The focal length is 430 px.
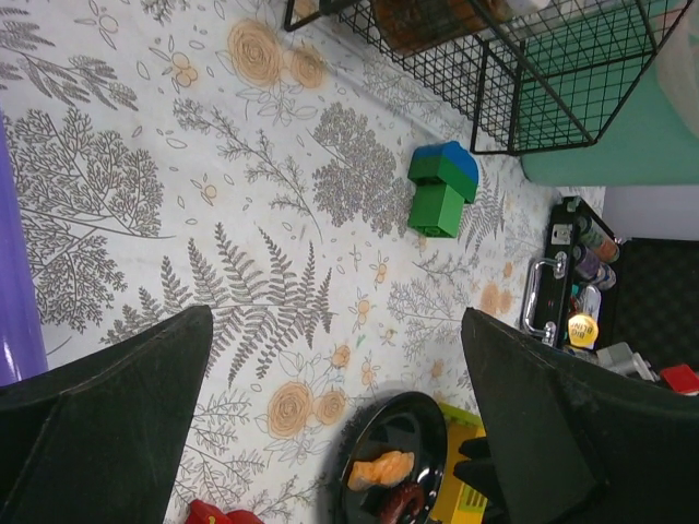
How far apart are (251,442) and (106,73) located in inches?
9.08

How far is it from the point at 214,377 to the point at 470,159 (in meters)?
0.280

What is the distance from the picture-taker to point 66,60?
19.6cm

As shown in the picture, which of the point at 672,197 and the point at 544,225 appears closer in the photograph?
the point at 544,225

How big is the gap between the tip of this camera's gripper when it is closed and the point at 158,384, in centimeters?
6.3

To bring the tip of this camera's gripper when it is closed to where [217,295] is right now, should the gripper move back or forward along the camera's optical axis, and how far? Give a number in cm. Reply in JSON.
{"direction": "forward", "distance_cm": 10.8}

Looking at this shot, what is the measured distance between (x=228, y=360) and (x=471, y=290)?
290mm

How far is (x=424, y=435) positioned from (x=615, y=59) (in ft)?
1.221

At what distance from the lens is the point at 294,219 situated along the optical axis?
0.294 metres

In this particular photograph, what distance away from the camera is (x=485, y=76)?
1.462 feet

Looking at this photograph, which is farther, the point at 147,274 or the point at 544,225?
the point at 544,225

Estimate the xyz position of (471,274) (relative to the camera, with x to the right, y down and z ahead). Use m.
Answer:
(0.140, 0.009, 0.460)

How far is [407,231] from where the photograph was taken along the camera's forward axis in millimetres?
380

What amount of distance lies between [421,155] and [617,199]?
613 millimetres

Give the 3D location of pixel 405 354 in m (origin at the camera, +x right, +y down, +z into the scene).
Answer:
(0.059, 0.080, 0.391)

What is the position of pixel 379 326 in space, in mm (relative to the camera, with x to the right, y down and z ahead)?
(33, 51, 362)

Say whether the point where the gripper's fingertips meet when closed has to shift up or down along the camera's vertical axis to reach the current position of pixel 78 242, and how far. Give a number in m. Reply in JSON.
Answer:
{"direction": "up", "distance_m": 0.029}

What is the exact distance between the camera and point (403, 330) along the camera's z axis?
38.6 cm

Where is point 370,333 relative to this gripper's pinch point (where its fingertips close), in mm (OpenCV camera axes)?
(26, 38, 207)

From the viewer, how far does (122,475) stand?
90 millimetres

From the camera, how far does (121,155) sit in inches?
8.48

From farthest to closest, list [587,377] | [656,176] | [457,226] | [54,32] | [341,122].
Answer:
[656,176]
[457,226]
[341,122]
[54,32]
[587,377]

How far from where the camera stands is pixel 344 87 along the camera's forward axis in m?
0.316

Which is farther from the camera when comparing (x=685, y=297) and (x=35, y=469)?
(x=685, y=297)

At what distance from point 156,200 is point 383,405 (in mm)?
229

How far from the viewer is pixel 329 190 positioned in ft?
1.026

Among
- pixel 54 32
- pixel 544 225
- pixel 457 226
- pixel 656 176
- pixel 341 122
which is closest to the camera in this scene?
pixel 54 32
